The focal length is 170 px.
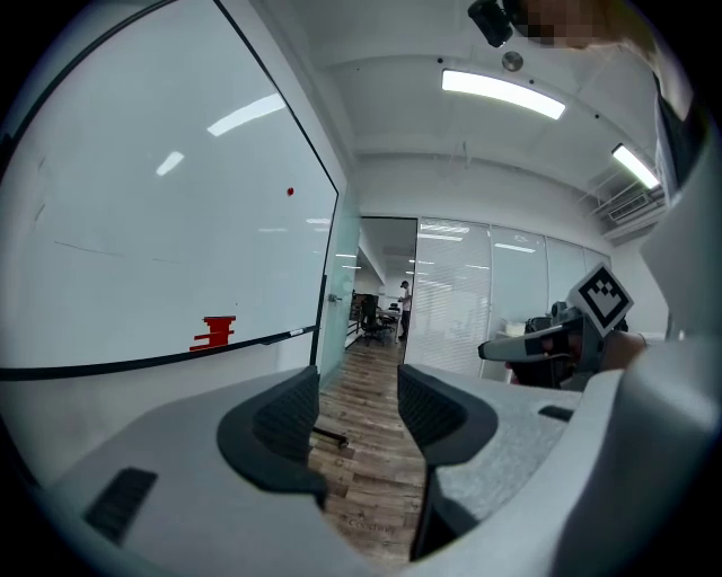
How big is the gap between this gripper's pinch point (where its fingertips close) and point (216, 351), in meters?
0.49

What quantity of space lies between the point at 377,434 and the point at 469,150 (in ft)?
11.65

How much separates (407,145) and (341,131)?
0.99 m

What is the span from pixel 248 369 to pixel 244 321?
561 millimetres

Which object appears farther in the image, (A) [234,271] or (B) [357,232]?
(B) [357,232]

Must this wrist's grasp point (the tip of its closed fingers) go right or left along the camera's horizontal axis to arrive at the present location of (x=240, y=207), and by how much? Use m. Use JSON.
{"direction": "left", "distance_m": 0.344}

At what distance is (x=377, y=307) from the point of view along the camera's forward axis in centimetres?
402.9

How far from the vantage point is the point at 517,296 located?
1.92 metres

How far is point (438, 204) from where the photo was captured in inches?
88.84

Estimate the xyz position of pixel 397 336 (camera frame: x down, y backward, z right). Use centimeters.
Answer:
(140.1, -433.4, 102.3)

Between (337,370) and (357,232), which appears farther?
(357,232)

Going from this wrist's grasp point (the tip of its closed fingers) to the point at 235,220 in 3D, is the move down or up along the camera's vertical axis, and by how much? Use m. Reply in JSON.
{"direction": "up", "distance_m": 0.230}

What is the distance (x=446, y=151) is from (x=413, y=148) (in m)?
0.49

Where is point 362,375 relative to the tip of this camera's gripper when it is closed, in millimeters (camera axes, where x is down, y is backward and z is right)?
(1196, -2021, 40)

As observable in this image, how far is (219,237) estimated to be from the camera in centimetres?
35.6

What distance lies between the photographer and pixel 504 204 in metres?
2.03

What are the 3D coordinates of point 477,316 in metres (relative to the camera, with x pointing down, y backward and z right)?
(0.447, -2.043, 1.634)

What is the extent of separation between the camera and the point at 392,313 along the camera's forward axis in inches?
159.05

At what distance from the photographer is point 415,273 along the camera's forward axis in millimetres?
2289

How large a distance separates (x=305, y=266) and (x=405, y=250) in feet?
10.64

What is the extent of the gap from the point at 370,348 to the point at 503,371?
2.48 metres

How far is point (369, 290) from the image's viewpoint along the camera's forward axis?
4328 mm

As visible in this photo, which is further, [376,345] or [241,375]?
[376,345]

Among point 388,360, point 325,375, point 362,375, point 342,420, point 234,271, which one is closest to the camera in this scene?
point 234,271

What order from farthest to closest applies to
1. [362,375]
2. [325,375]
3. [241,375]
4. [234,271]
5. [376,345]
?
1. [376,345]
2. [362,375]
3. [325,375]
4. [241,375]
5. [234,271]

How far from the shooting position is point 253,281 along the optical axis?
49.4cm

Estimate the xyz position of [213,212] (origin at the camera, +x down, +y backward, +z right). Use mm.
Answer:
(-177, -325, -358)
